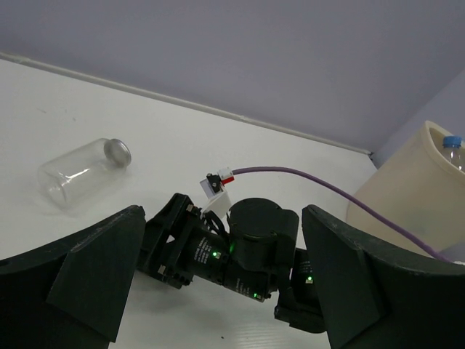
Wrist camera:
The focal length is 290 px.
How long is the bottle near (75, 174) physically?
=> Roughly 13.8 cm.
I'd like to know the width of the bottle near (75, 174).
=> Roughly 7.4 cm.
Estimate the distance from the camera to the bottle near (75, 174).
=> Roughly 42.6 cm.
